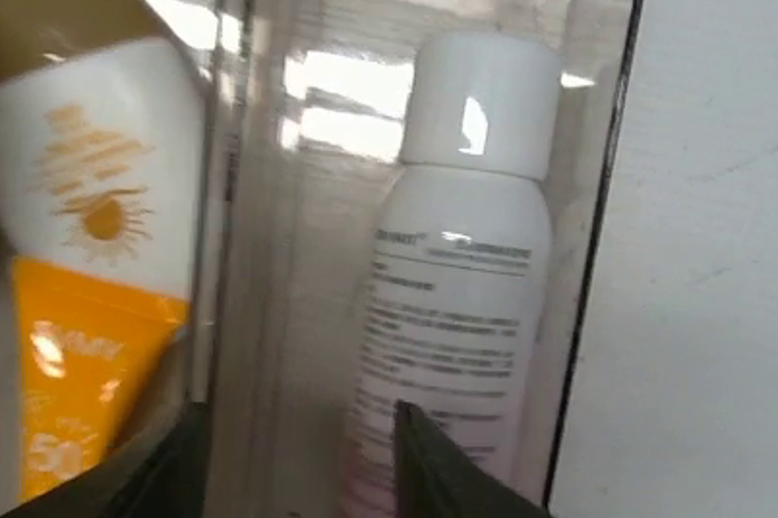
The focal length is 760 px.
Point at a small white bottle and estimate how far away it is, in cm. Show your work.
Location: (461, 236)
Opposite edges: (362, 346), (527, 370)
Size in pixels = sqrt((527 - 362)^2 + (370 - 346)^2) = 167 px
Actual size ≈ 4.0 cm
Depth = focal length * actual size / size in pixels = 760 * 4.0 / 167 = 18.2 cm
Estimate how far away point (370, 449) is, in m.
0.185
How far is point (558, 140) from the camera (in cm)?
20.7
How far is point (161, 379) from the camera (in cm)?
20.6
